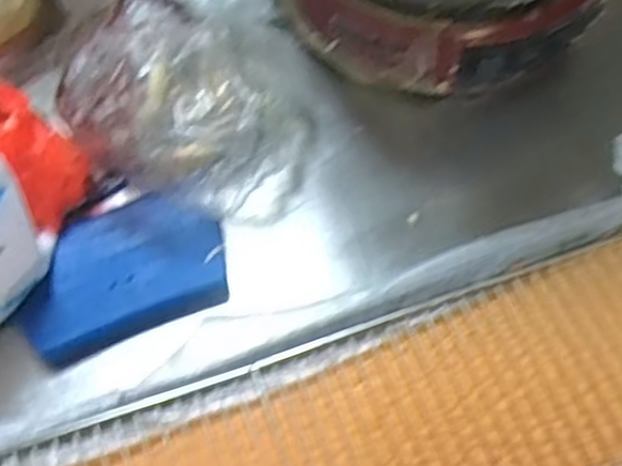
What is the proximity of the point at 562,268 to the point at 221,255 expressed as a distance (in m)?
0.225

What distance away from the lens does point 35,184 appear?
22.07 inches

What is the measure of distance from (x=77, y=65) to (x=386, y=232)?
0.244 meters

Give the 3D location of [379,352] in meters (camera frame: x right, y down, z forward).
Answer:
(0.043, 0.074, 0.525)

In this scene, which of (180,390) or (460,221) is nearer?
(180,390)

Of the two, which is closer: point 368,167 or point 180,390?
point 180,390

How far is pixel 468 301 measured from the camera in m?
0.539

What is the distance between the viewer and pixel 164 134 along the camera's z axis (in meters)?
0.546

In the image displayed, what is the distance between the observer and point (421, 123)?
0.653m

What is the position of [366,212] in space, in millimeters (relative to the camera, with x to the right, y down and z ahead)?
(39, -15, 603)

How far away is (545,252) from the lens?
55.1 cm

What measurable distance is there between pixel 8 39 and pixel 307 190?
251mm

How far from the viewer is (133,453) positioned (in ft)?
1.602

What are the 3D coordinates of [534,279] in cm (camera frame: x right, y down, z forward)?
(14.3, 3.0, 54.9)

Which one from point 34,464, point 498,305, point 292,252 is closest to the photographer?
point 34,464

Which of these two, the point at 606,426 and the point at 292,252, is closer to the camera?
the point at 606,426

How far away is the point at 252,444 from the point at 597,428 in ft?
0.671

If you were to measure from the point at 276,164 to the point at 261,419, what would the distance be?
18.1 cm

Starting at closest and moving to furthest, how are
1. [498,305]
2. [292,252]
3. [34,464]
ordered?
[34,464] < [498,305] < [292,252]

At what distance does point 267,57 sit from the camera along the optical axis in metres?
0.593

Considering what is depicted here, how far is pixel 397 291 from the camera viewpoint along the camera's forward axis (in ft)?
1.726

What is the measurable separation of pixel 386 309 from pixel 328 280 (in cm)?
7.6

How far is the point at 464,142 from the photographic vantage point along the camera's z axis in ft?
2.129
